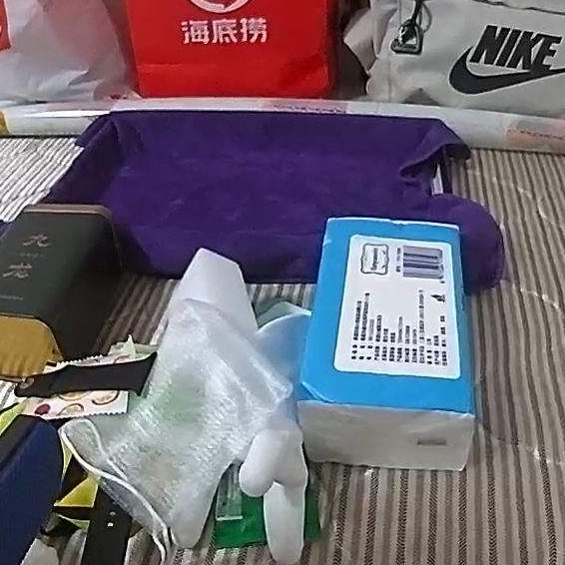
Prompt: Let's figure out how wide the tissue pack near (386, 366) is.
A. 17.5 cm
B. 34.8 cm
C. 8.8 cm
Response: C

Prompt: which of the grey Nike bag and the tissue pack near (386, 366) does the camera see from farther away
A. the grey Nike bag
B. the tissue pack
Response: A

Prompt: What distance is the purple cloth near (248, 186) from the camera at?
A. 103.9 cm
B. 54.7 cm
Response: B

